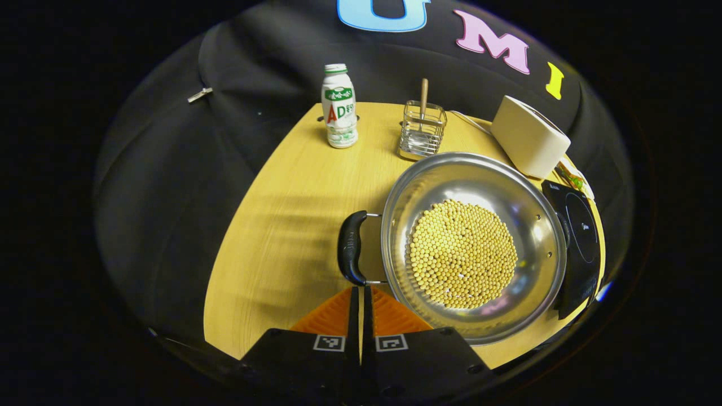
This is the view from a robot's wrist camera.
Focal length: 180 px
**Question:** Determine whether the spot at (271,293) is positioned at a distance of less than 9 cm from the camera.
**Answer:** No

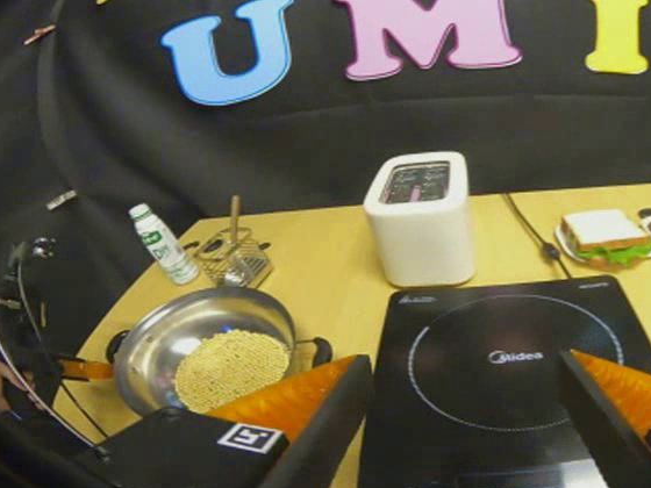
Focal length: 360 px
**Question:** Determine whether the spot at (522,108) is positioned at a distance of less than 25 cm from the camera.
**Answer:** No

